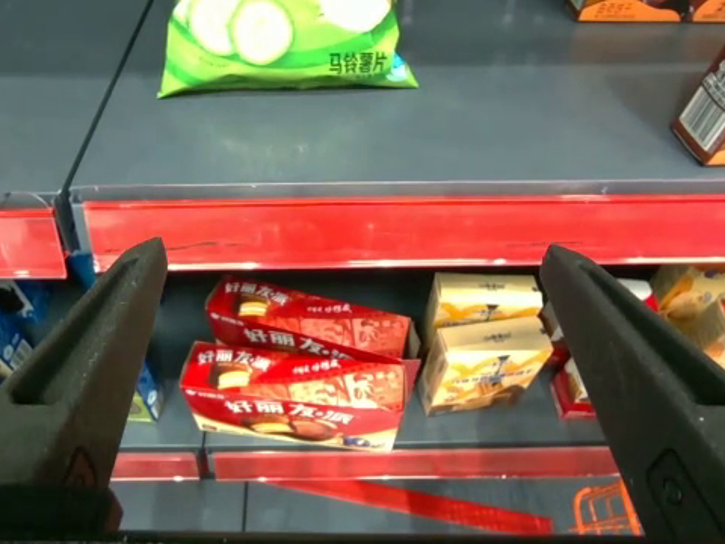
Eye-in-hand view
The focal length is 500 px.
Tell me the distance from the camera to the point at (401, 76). 33.9 centimetres.
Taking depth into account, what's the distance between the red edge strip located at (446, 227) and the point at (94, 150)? 21.7 centimetres.
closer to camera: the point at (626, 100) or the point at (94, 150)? The point at (94, 150).
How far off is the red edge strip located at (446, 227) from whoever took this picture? 30.1 centimetres.
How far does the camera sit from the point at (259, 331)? 56.6 centimetres.
